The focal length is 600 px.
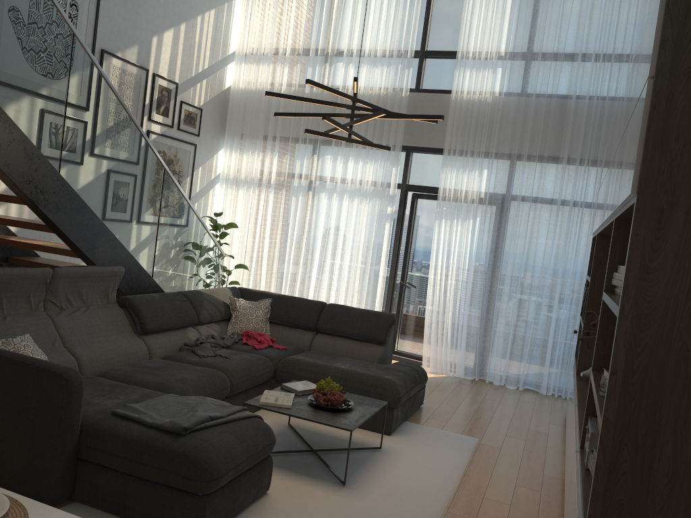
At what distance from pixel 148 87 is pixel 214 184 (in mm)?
1660

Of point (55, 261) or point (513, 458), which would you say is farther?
point (55, 261)

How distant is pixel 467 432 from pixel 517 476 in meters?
0.81

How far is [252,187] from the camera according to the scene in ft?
24.3

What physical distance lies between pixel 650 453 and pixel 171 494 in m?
1.93

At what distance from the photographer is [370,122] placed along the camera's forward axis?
6.85 m

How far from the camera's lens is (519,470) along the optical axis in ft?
13.2

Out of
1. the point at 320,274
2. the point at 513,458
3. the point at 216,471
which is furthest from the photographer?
the point at 320,274

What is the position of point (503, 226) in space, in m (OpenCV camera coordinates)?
(1.67, -0.34, 6.33)

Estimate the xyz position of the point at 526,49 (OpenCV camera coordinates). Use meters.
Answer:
(1.91, -2.21, 6.31)

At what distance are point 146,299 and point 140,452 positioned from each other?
1.93 m

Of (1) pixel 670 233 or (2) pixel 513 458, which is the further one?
(2) pixel 513 458

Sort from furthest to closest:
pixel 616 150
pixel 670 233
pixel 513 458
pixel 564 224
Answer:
pixel 564 224 → pixel 513 458 → pixel 616 150 → pixel 670 233

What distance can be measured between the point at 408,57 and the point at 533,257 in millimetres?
2607

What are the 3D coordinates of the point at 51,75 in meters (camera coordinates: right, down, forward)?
(-1.83, -1.14, 3.73)

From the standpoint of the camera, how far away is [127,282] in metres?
4.57

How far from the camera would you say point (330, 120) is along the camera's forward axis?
336 cm

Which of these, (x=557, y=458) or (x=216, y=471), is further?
(x=557, y=458)

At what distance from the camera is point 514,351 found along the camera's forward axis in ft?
20.6

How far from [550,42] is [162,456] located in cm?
554

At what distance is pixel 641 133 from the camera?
1.99 metres

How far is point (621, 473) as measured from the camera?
6.51ft

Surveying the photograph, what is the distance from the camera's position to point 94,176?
4171 mm
